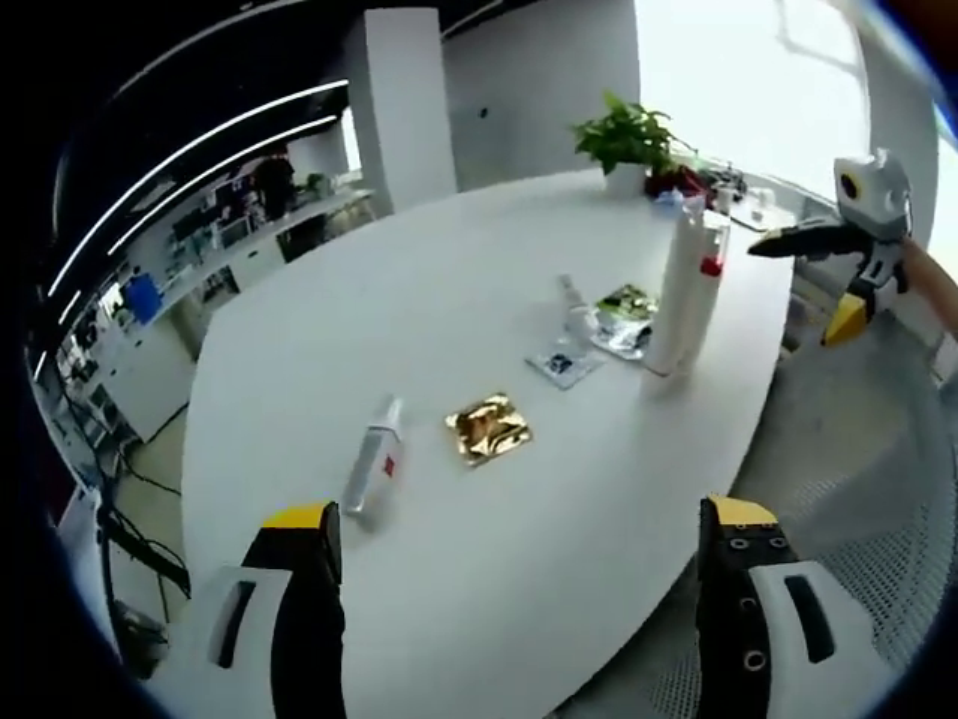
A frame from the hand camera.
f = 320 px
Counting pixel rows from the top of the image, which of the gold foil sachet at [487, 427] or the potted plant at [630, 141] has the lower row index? the potted plant
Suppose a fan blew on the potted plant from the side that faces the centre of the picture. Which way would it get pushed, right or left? right
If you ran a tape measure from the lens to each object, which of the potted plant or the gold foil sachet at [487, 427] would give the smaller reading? the gold foil sachet
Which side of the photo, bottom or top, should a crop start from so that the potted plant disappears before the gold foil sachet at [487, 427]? top
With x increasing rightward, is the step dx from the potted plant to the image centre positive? no
